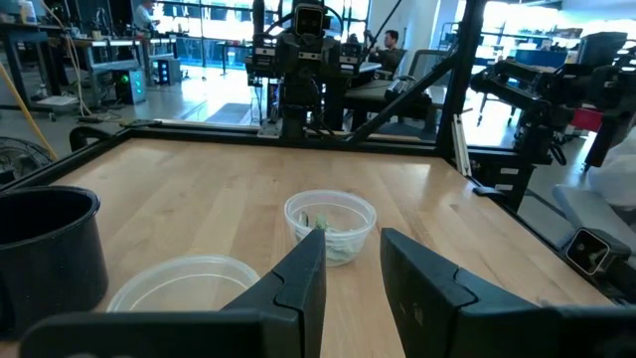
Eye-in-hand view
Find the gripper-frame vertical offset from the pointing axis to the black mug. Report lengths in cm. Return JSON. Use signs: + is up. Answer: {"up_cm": -9.9}
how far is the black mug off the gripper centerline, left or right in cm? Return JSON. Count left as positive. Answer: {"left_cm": 21.7}
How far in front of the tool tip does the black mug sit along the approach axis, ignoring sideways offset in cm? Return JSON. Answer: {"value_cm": 10.9}
